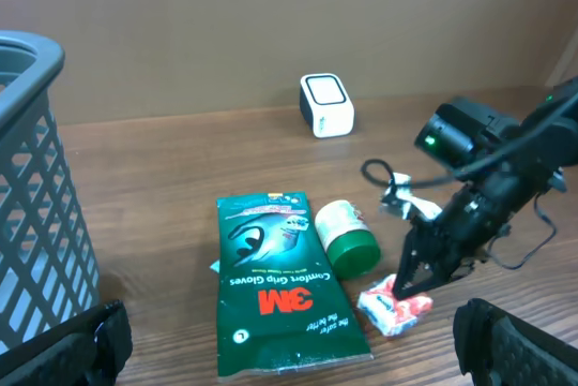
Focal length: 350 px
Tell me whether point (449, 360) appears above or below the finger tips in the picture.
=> below
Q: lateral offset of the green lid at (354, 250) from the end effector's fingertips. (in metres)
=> 0.068 to the right
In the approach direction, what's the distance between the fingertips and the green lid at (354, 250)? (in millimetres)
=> 276
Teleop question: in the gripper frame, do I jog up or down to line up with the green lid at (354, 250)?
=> down
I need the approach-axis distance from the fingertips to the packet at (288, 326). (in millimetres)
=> 177
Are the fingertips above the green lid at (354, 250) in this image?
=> no
